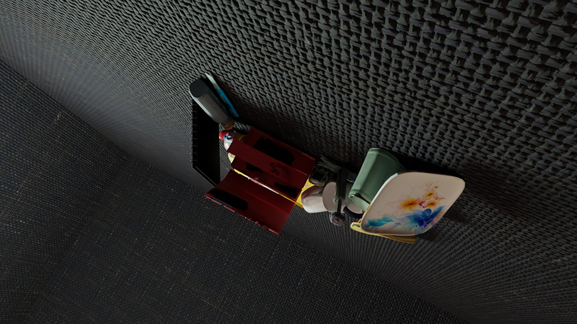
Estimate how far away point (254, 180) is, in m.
1.051
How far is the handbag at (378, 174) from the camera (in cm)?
89.2
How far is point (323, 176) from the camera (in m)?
1.088
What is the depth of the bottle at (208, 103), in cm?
106.7
